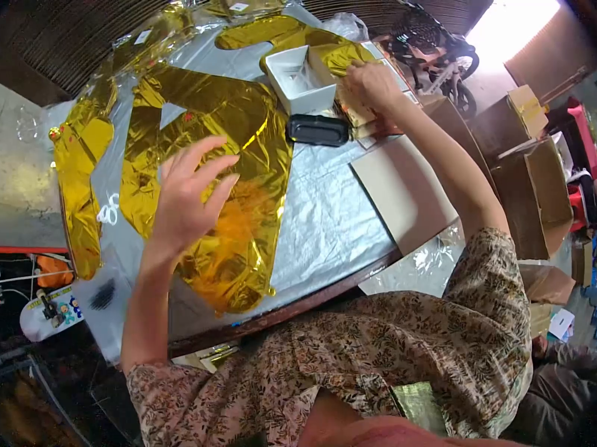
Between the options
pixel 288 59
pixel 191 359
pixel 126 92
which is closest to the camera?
pixel 288 59

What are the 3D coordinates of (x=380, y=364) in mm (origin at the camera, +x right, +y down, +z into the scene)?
(101, 166, 223)

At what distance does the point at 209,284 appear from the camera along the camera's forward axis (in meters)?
0.394

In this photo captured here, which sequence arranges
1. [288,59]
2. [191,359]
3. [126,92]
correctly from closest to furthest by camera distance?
1. [288,59]
2. [126,92]
3. [191,359]

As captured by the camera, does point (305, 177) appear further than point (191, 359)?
No

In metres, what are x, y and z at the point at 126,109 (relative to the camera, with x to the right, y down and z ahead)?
(-0.438, -0.298, 0.415)

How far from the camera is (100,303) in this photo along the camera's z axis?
1.218 ft

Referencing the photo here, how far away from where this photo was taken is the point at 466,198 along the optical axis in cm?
26.5

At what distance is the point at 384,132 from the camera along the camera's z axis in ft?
1.298

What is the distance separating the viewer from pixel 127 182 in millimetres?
403

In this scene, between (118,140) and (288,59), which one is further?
(118,140)

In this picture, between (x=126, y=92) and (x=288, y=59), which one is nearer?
(x=288, y=59)

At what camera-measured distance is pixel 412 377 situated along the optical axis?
183 millimetres

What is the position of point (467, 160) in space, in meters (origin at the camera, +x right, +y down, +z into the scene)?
(0.253, -0.092, 0.266)

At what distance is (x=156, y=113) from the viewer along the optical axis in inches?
16.71

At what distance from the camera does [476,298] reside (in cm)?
20.3

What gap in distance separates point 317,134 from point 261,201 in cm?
16.4

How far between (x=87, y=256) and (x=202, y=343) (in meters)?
0.391

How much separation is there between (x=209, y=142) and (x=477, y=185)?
376 mm

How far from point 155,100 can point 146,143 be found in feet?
0.382

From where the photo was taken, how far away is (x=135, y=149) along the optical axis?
414 millimetres

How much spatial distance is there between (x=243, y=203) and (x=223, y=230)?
6.2cm

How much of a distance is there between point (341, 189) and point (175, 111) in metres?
0.401
